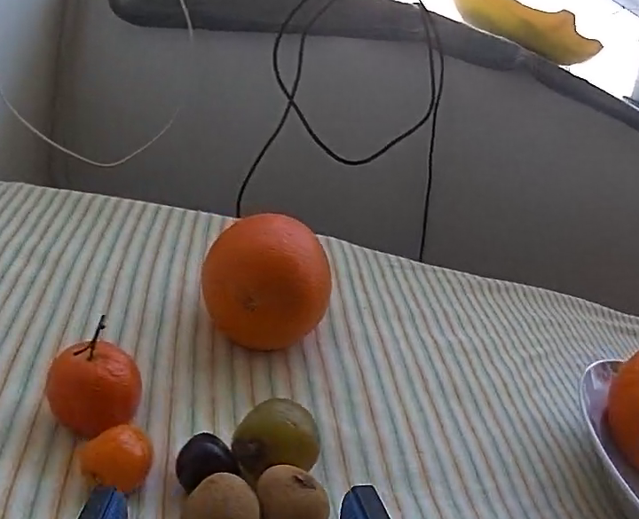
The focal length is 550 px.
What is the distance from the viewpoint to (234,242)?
251 mm

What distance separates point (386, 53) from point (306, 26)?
84 mm

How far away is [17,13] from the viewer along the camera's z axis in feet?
1.197

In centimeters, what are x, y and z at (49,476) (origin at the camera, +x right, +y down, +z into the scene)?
(-9.5, 7.5, 16.5)

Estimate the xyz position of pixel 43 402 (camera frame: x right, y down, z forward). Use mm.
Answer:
(-111, 56, 195)

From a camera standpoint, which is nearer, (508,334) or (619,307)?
(508,334)

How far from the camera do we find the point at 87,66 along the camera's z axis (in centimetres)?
49.4

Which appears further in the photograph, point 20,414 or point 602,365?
point 602,365

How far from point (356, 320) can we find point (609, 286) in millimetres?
533

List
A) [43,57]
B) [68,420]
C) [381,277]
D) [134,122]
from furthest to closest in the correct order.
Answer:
[134,122] → [43,57] → [381,277] → [68,420]

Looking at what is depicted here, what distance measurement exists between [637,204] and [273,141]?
47.1 cm

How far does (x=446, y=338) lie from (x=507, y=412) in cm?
6.4

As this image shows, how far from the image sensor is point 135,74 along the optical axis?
0.503 m

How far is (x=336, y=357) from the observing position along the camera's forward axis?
27.7cm

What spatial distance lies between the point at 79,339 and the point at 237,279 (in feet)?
0.259

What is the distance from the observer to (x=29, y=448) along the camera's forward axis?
17.3cm

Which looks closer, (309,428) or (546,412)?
(309,428)

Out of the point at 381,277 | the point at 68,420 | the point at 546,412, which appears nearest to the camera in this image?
the point at 68,420

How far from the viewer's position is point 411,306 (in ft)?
1.140

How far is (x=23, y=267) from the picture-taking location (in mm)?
270

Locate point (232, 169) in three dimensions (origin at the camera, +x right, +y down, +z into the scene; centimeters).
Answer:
(-8.8, -9.4, 55.6)

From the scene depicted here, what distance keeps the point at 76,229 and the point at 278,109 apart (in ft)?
0.893

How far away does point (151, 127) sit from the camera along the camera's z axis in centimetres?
52.5
